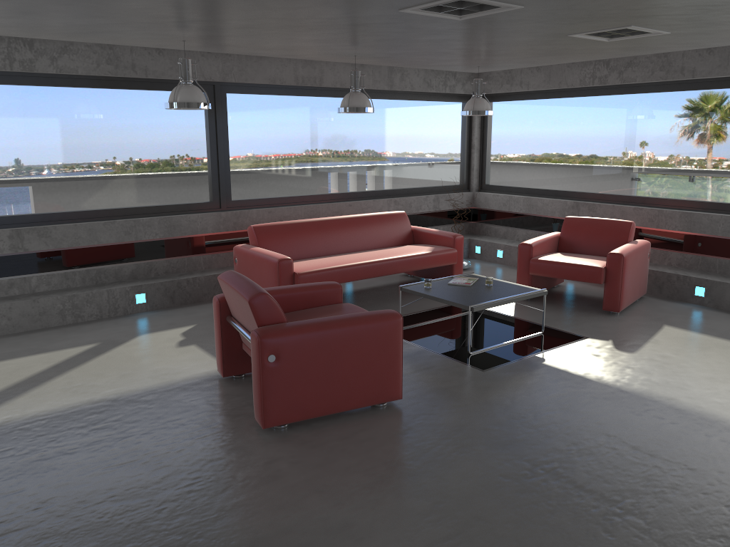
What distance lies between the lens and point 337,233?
24.7 feet

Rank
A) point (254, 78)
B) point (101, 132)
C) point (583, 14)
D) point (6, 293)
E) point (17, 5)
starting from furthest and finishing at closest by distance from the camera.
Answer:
1. point (254, 78)
2. point (101, 132)
3. point (6, 293)
4. point (583, 14)
5. point (17, 5)

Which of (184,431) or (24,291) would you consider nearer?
(184,431)

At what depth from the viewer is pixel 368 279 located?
8.30 meters

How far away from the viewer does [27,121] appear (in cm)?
627

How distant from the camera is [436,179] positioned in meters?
9.69

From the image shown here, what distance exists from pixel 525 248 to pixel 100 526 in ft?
17.3

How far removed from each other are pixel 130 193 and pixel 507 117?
5561 mm

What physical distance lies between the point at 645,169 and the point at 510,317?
2.98 meters

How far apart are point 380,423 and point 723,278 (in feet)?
15.9

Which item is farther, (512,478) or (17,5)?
(17,5)

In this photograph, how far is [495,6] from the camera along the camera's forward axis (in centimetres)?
405

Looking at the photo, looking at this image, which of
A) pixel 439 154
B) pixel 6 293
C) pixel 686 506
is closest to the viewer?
pixel 686 506

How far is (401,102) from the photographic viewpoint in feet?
29.6

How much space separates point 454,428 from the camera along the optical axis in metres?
4.07

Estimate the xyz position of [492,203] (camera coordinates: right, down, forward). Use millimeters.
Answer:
(1966, -1079, 9713)

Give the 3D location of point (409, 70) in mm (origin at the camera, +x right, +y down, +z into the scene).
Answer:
(622, -2843, 8830)

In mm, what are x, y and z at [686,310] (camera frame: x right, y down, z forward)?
(3442, 400, 6762)

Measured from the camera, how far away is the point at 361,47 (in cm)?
580

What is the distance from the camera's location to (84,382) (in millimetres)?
4856

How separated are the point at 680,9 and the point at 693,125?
3.71 metres

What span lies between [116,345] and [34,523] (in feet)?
9.04

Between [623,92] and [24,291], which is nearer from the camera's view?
[24,291]
